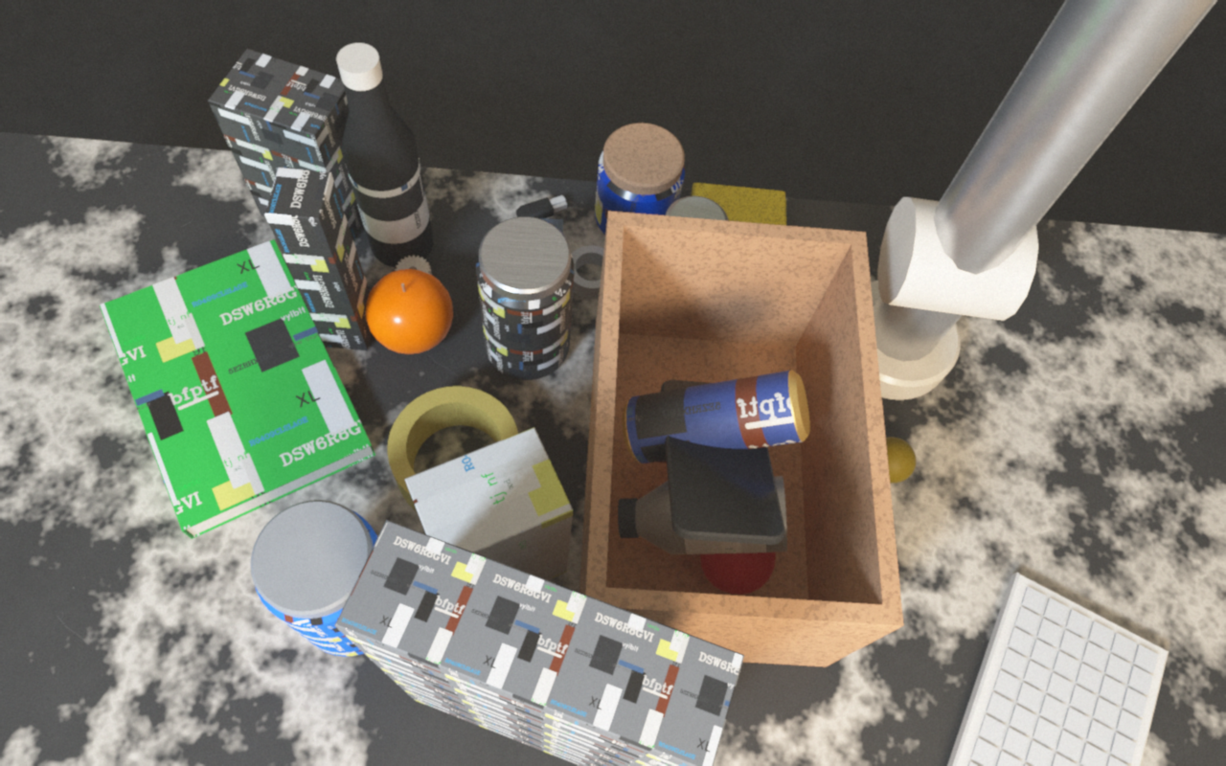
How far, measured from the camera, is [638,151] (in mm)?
802

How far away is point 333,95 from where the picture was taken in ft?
2.396

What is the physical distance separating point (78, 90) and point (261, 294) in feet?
4.553

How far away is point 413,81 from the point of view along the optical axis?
1.893 metres

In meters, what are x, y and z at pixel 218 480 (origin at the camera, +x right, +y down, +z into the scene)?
(-0.317, 0.078, 0.717)

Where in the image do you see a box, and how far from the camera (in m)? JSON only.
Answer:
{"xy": [499, 506], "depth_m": 0.578}

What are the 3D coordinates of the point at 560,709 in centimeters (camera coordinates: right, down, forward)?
(-2.4, 14.8, 40.4)

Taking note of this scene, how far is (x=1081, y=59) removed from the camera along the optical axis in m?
0.501

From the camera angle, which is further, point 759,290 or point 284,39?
point 284,39

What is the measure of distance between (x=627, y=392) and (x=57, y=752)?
0.513 metres

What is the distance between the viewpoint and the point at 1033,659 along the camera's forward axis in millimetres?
710

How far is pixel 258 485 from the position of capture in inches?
28.24

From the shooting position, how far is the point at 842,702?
2.292 ft

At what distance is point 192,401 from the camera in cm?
74.5

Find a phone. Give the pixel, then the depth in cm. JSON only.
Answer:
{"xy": [721, 490], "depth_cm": 62.5}

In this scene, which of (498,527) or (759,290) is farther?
(759,290)

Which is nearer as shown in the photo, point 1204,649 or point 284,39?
point 1204,649

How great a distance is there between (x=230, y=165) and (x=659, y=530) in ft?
1.882

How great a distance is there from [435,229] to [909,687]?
0.588 m
